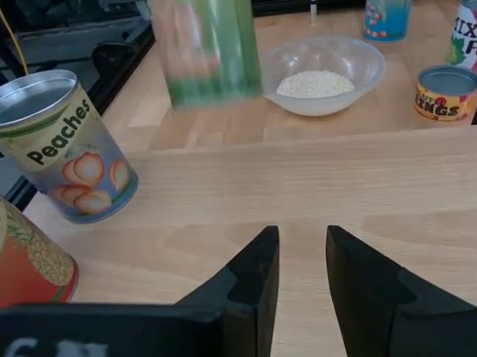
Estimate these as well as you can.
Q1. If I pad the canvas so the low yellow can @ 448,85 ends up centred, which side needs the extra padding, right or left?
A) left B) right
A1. B)

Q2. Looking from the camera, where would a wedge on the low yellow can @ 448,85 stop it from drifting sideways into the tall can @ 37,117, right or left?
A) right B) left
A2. B)

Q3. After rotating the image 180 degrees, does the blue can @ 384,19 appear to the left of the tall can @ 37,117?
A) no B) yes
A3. B)

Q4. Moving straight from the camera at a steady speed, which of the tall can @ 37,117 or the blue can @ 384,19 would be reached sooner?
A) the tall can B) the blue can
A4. A)

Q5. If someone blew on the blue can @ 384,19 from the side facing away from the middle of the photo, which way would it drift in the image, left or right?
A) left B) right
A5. A)

